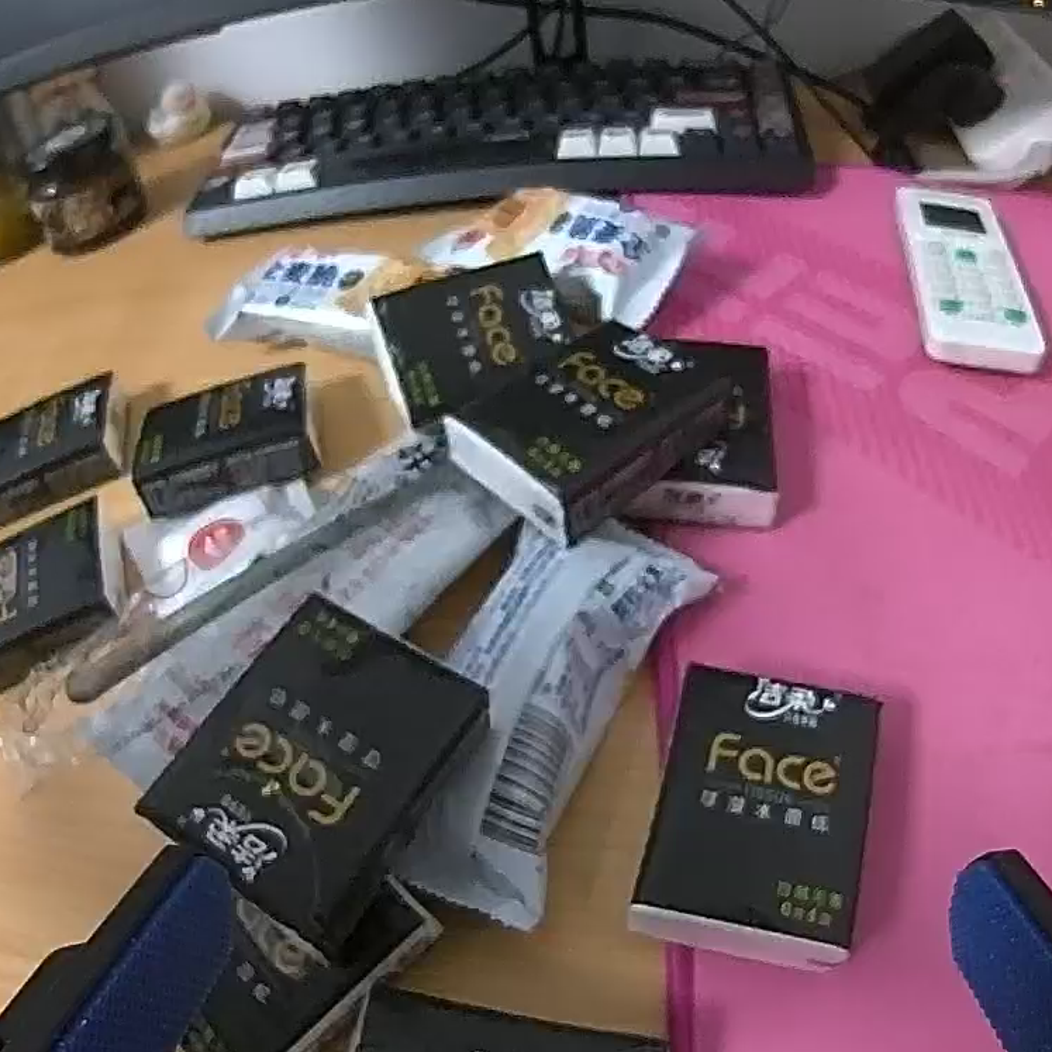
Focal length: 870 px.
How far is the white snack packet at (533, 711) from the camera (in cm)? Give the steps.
Actual size ≈ 10.1 cm
Edges: (437, 896), (629, 529)
Apparent size = √((629 - 437)² + (896 - 529)²) = 414 px
Distance = focal length × actual size / apparent size = 870 × 10.1 / 414 = 21.2 cm
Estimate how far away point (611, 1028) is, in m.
0.172
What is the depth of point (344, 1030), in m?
0.173
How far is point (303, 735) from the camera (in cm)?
16.6
